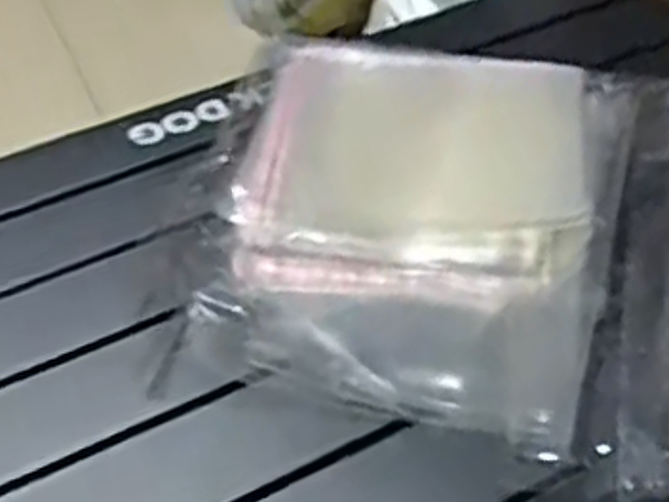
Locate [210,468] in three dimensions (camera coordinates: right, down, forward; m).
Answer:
(-0.052, 0.091, 0.449)

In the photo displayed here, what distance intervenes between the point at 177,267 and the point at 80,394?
0.087 m

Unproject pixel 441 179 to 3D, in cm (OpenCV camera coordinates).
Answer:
(5.8, -3.8, 56.7)

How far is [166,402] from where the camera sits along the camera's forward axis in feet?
1.566

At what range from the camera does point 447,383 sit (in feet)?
1.562

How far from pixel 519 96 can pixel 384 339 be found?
0.198 meters

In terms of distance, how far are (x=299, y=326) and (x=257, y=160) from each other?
0.372 feet

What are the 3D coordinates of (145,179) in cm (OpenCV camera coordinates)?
(-10.6, -4.0, 59.7)

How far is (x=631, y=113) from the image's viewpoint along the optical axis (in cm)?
60.9

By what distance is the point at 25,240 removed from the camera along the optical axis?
566mm

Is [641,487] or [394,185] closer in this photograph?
[641,487]

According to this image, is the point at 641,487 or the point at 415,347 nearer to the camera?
the point at 641,487

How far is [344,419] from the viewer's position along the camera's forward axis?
1.517 ft

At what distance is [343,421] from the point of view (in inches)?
18.18

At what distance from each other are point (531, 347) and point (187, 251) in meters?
0.183

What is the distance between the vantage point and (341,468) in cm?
44.9

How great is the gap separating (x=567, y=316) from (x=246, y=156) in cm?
19.8

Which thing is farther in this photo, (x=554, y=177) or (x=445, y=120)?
(x=445, y=120)

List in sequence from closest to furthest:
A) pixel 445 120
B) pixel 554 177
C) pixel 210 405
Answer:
pixel 210 405 → pixel 554 177 → pixel 445 120

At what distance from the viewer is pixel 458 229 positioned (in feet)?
1.747

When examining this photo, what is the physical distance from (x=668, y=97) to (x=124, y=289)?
331 mm

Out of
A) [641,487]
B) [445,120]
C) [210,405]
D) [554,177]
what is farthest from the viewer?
[445,120]

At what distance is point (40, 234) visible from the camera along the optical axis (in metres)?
0.570
